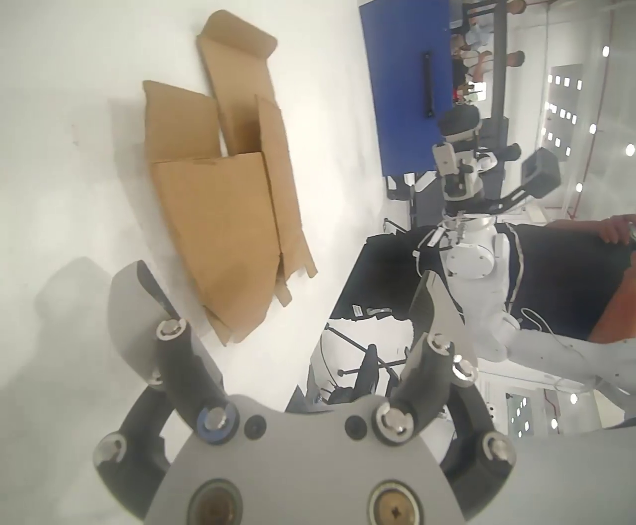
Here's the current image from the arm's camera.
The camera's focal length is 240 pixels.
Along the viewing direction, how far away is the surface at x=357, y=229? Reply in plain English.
44.7 centimetres or so.
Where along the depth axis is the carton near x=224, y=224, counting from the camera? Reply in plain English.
About 15.4 centimetres.
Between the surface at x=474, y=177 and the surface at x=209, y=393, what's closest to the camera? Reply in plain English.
The surface at x=209, y=393, it seems.
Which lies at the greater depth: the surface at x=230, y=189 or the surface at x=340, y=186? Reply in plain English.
The surface at x=340, y=186 is more distant.
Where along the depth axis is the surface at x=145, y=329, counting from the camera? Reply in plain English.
The surface at x=145, y=329 sits about 8.1 centimetres away.
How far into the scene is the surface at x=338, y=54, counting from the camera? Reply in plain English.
It's 34.3 centimetres away.
